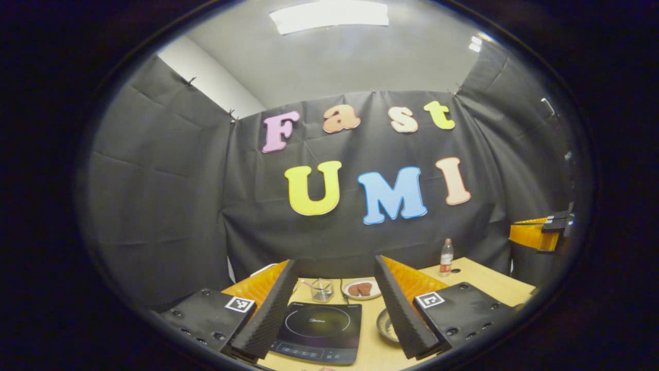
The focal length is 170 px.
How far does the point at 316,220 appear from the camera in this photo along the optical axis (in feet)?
3.120

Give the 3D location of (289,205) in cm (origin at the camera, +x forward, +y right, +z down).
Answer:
(99.4, -24.6, 11.7)

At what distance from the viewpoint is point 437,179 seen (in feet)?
2.775

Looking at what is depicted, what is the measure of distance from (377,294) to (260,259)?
79.6 centimetres

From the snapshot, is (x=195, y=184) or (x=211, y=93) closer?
(x=195, y=184)

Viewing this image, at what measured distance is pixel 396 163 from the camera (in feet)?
3.069

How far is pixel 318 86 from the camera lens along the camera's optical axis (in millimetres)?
2311

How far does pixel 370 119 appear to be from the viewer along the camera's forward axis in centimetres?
103.0

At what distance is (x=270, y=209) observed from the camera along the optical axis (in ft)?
3.306

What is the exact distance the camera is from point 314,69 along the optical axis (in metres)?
1.944

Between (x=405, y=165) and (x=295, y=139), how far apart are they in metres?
0.768

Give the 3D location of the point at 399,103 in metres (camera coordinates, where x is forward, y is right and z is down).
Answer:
(1.021, 0.541, -0.738)

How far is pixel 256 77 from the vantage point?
6.415 feet

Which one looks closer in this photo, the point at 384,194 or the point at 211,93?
the point at 384,194

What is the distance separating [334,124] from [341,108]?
7.17 inches

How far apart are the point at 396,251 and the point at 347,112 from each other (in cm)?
110.7

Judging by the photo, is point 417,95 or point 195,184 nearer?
point 195,184
